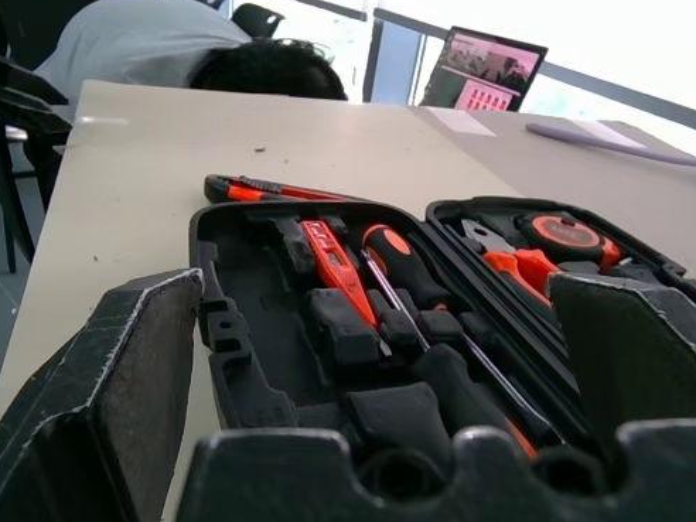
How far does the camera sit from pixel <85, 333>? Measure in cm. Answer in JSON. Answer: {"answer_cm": 6.7}
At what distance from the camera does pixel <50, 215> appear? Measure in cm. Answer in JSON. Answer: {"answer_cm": 37.2}
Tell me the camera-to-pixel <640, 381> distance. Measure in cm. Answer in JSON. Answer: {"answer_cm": 7.3}
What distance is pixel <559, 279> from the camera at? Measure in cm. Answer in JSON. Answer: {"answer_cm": 9.8}
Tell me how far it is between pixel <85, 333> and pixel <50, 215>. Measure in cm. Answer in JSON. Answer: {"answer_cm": 35.1}
